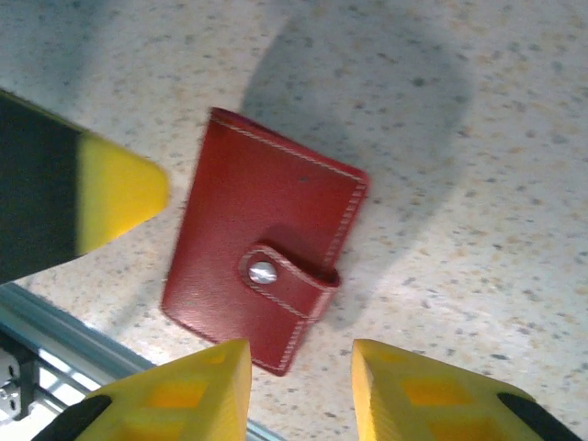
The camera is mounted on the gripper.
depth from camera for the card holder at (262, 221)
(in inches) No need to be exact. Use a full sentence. Seen from the camera, the card holder at (262, 221) lies at a depth of 6 inches.
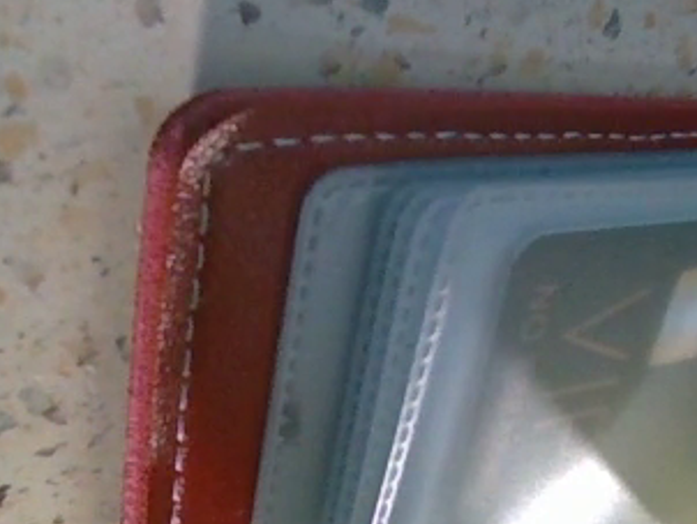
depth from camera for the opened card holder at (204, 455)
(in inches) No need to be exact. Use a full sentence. Seen from the camera, the opened card holder at (204, 455) lies at a depth of 3 inches.
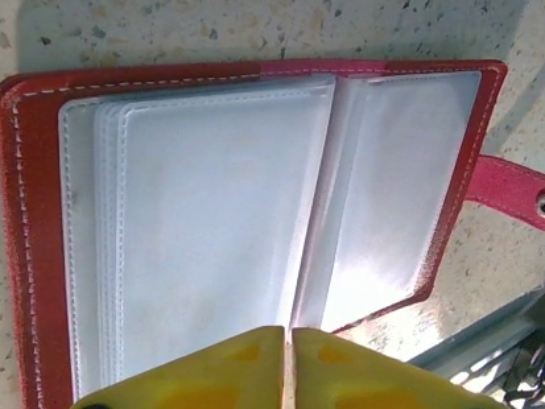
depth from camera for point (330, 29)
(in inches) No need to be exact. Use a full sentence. Seen from the camera, point (330, 29) lies at a depth of 5 inches.
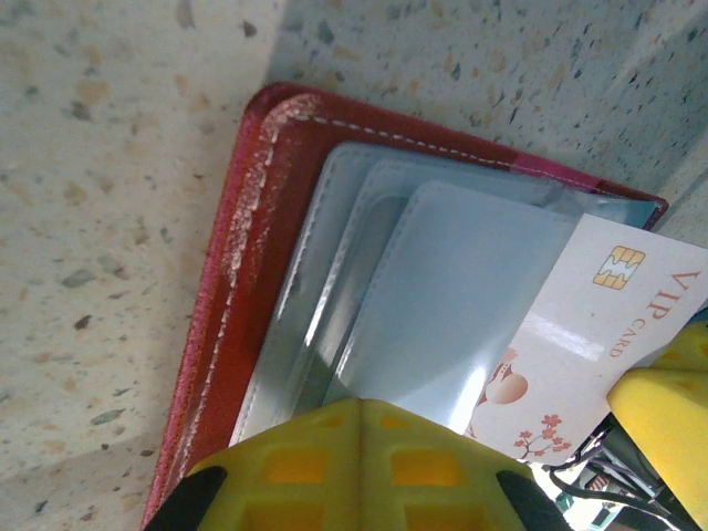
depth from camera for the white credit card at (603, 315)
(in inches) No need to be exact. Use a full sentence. Seen from the camera, the white credit card at (603, 315) lies at a depth of 5 inches.
